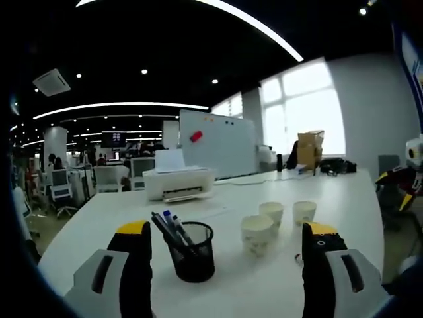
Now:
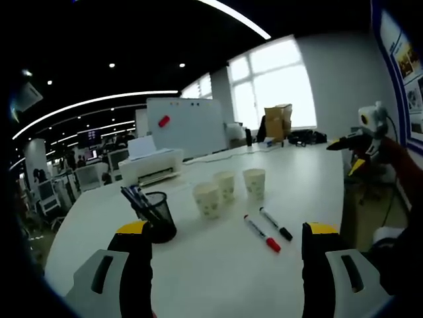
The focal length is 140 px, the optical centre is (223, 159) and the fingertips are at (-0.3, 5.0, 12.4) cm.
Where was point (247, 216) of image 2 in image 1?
[298, 255]
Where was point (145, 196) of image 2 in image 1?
[181, 226]
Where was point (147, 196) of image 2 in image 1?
[184, 226]
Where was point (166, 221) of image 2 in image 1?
[205, 258]
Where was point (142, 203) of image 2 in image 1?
[177, 235]
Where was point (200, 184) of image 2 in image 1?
[248, 217]
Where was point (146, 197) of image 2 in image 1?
[183, 227]
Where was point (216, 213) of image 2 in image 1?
[263, 251]
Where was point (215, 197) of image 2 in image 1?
[268, 235]
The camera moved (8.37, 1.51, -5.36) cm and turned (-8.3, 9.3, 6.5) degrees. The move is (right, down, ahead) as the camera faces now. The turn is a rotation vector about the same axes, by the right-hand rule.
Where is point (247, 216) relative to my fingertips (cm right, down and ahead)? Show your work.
In image 1: (298, 255)
Lens distortion: too large to triangulate
Estimated depth ≈ 31.5 cm
Right of the camera ≈ 5.9 cm
Down from the camera ≈ 13.6 cm
Offset = (right, down, depth) - fingertips = (5.9, 13.6, 31.5) - (-0.3, 5.0, 12.4) = (6.2, 8.6, 19.1) cm
Is that point where the fingertips would close? no
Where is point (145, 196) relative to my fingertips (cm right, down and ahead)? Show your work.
In image 1: (181, 226)
Lens distortion: too large to triangulate
Estimated depth ≈ 28.7 cm
Right of the camera ≈ -18.7 cm
Down from the camera ≈ 8.7 cm
Offset = (right, down, depth) - fingertips = (-18.7, 8.7, 28.7) - (-0.3, 5.0, 12.4) = (-18.4, 3.7, 16.3) cm
Is that point where the fingertips would close? no
